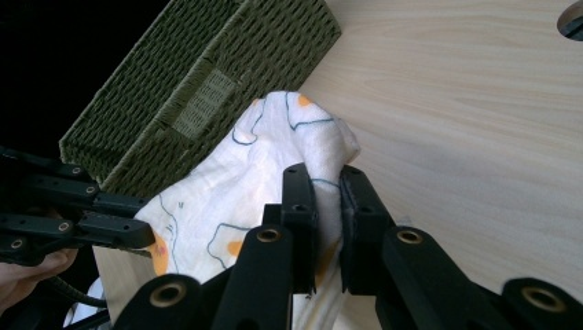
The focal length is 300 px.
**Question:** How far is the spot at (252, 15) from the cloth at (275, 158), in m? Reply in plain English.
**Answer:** As the crow flies, the spot at (252, 15) to the cloth at (275, 158) is 0.240 meters.

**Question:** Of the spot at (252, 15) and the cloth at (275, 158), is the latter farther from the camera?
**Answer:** no

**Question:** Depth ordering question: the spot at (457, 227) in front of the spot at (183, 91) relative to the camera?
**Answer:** yes

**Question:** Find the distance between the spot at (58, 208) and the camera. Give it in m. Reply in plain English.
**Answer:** The distance between the lens and the spot at (58, 208) is 0.214 meters.

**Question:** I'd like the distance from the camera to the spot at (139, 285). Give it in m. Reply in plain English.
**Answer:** In camera coordinates, the spot at (139, 285) has a depth of 0.394 meters.

